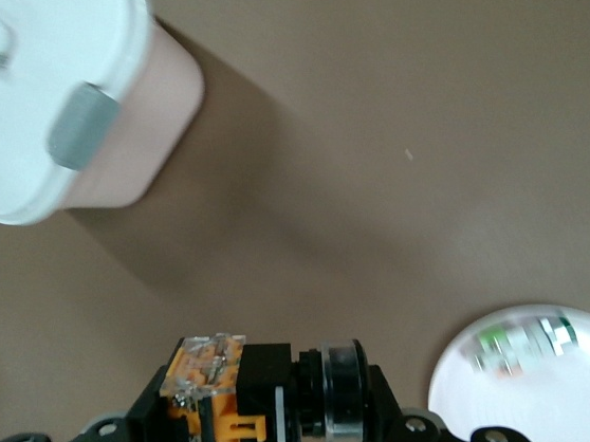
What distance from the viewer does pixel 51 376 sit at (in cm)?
50.8

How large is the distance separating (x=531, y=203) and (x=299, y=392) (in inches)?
12.41

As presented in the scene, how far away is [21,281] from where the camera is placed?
1.741ft

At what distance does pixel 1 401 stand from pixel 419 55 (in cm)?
65.6

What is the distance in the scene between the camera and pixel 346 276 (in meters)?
0.40

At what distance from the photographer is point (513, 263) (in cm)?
35.7

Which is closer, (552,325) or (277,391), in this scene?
(277,391)

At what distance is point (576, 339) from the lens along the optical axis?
318 millimetres

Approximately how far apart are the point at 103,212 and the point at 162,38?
231mm

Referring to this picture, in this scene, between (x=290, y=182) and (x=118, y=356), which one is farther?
(x=118, y=356)

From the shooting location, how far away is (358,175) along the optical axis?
40.2 centimetres

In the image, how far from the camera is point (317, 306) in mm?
408

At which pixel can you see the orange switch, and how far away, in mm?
(263, 404), 119 mm

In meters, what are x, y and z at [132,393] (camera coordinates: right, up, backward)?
(-0.189, -0.201, -0.469)

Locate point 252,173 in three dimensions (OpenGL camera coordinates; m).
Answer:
(-0.045, 0.050, -0.437)

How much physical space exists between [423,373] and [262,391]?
30.0cm

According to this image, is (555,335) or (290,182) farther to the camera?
(290,182)

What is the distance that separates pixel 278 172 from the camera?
428 mm
